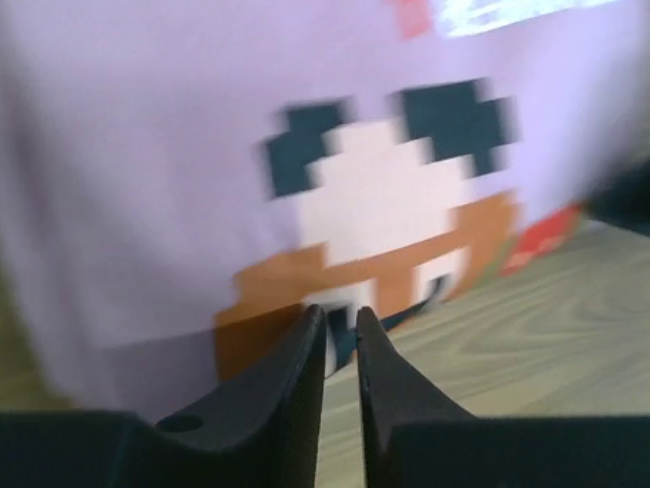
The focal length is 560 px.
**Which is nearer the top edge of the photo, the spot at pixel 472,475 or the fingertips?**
The fingertips.

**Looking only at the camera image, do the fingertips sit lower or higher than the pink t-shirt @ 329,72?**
Lower.

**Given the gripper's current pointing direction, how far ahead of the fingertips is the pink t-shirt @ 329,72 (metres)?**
Approx. 0.052 metres.

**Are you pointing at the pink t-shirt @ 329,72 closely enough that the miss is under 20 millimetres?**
No.

